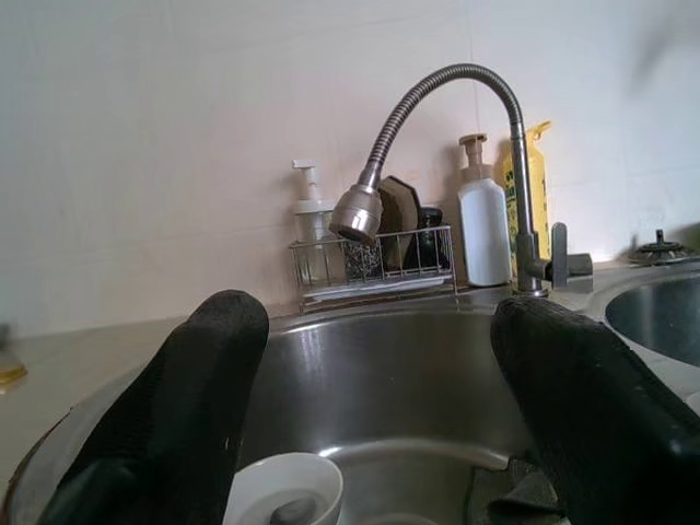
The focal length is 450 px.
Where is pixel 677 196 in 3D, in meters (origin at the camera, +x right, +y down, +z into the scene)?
(0.439, -0.091, 0.593)

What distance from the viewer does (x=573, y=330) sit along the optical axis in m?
0.08

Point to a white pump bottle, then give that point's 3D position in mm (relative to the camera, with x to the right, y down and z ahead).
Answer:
(481,224), at (158, -47, 538)

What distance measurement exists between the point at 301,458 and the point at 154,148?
0.44m

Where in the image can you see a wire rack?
[373, 263]

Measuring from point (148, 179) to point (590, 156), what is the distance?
0.59 metres

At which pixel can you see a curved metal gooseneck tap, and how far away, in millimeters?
[428,85], 408 millimeters

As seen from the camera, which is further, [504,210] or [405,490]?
[504,210]

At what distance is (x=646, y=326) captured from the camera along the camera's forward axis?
47.7 cm

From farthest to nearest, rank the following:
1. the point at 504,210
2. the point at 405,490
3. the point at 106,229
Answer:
the point at 106,229, the point at 504,210, the point at 405,490

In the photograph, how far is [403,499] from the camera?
450 millimetres

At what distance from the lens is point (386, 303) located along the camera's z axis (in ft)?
1.78

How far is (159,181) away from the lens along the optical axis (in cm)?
59.9

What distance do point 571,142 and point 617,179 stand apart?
8.1 cm

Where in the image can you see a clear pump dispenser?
[308,213]

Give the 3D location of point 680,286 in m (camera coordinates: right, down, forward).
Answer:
(0.375, 0.025, 0.501)

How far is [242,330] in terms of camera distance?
8.4cm

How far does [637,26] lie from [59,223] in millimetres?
812

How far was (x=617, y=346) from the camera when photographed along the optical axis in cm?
7.0

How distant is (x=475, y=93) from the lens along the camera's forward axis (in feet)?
1.90

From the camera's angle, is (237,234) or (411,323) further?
(237,234)
